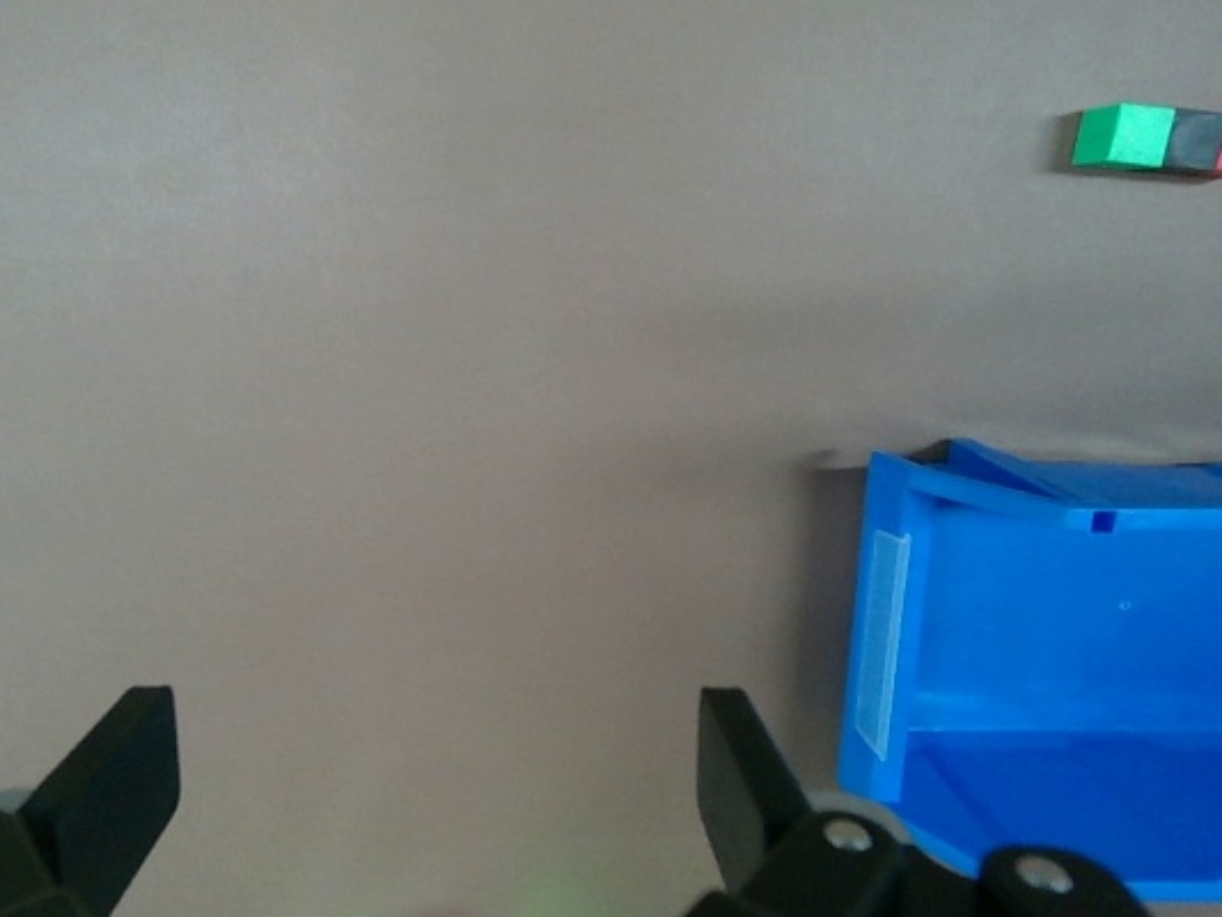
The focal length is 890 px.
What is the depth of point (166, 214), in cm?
57.3
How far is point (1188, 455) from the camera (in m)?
0.602
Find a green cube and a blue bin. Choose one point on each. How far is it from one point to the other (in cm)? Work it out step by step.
Green cube: at (1122, 136), depth ≈ 54.2 cm
Blue bin: at (1035, 686), depth ≈ 64.2 cm
Gap in the image plane ≈ 37.0 cm
Depth gap = 64.2 - 54.2 = 10.0 cm
Straight-line distance = √(gap in the image plane² + depth gap²) = √(37.0² + 10.0²) = 38.3 cm
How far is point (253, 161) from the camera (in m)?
0.568
